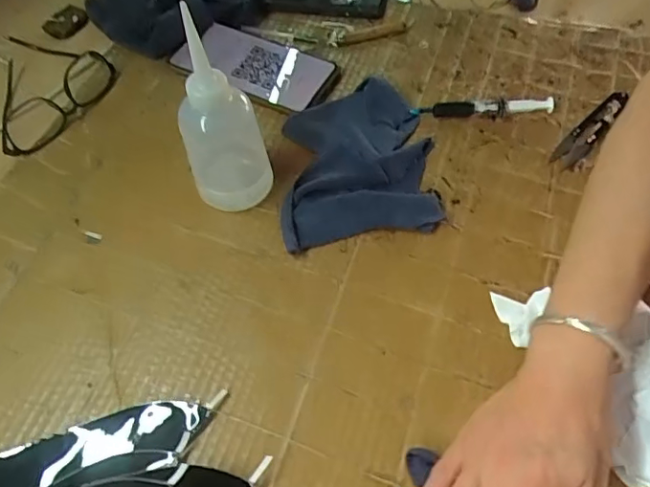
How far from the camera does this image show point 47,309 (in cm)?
42.4

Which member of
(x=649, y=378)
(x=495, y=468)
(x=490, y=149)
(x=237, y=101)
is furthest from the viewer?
(x=490, y=149)

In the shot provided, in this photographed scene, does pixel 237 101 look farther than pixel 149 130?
No

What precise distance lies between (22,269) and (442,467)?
0.35 metres

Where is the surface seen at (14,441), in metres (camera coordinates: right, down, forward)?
(-0.211, 0.135, 0.373)

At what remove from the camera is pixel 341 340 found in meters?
0.41

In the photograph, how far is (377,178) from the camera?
462 millimetres

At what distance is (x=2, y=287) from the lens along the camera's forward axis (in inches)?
17.04

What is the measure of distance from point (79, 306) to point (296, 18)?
14.30 inches

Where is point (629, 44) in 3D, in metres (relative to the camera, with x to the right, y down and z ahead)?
(0.305, -0.200, 0.549)

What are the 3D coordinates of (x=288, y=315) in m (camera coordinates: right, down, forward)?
(-0.028, 0.054, 0.415)

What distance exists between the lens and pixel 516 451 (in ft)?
1.04

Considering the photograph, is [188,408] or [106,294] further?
[106,294]

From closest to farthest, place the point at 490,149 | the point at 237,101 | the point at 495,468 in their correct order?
the point at 495,468 → the point at 237,101 → the point at 490,149

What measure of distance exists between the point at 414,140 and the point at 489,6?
8.44 inches

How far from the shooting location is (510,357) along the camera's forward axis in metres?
0.39

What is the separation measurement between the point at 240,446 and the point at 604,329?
245 millimetres

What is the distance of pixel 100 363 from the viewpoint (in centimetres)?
40.2

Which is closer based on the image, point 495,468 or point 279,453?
point 495,468

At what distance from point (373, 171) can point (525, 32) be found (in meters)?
0.25

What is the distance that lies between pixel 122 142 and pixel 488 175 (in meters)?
0.34

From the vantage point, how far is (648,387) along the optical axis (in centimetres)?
35.6

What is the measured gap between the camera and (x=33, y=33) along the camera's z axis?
614 millimetres
